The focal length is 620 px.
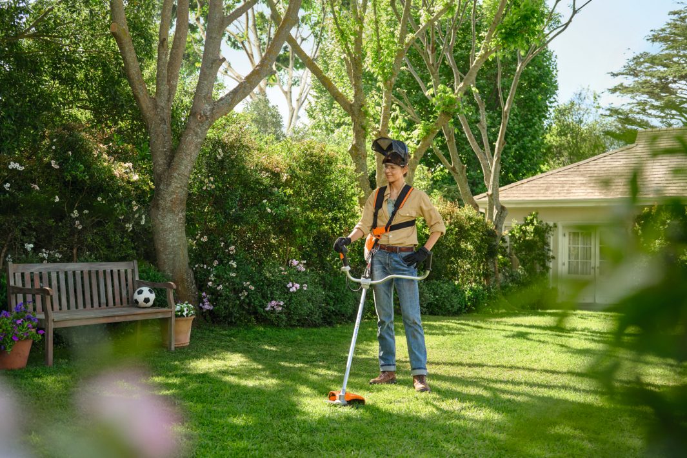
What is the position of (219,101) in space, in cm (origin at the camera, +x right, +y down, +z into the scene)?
(-176, -180, 883)

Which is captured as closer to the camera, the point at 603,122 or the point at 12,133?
the point at 603,122

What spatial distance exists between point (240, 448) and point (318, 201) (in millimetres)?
7111

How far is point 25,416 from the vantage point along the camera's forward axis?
445cm

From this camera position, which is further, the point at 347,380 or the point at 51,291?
the point at 51,291

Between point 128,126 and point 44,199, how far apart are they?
83.8 inches

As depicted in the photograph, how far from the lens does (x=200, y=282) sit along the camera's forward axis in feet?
30.8

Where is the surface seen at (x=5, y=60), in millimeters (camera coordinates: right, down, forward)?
(-4095, -2036, 7559)

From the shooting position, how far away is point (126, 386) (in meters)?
5.42

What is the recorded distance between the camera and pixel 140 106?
870 centimetres

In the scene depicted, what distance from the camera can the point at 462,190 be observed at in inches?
619

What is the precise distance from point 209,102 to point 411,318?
4879 mm

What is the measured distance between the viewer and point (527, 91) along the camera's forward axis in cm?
2461

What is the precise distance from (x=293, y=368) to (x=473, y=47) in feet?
31.2

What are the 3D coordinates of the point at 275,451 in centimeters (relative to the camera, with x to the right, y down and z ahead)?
(-42, 138, 388)

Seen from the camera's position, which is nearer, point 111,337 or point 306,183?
point 111,337

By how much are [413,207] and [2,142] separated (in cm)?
483

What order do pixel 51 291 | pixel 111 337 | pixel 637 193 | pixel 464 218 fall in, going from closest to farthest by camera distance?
pixel 637 193, pixel 51 291, pixel 111 337, pixel 464 218

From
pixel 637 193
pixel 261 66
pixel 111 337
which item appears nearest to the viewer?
pixel 637 193

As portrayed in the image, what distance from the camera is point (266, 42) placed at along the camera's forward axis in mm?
20453

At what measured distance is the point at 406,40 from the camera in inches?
460

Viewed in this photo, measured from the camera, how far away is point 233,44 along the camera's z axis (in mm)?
22500

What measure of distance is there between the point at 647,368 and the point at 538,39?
11962 millimetres
